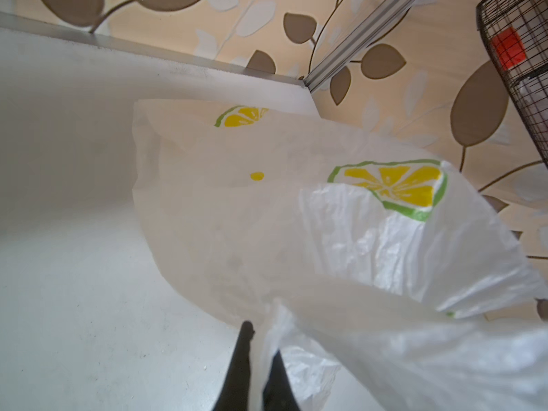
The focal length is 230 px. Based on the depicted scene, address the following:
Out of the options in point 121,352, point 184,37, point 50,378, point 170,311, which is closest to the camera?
point 50,378

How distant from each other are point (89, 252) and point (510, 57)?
59.2cm

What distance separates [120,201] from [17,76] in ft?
0.47

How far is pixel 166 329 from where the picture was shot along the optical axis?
0.23 m

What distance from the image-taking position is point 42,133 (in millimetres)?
204

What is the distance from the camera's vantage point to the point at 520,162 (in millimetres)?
460

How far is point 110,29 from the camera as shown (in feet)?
0.94

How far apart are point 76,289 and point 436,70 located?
0.68 metres

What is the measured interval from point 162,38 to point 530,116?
556 mm

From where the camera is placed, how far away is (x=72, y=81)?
9.26 inches

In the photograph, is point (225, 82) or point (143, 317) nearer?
point (143, 317)

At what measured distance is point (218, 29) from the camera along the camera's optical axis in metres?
0.37

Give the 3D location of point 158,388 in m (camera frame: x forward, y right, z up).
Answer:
(0.207, -0.109, -0.160)

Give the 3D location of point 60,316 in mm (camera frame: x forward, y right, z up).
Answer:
(176, -176, -85)

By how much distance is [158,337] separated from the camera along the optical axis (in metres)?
0.22

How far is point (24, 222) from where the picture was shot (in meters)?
0.18

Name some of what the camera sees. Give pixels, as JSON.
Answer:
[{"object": "bag", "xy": [321, 232]}]

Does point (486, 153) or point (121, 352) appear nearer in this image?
point (121, 352)
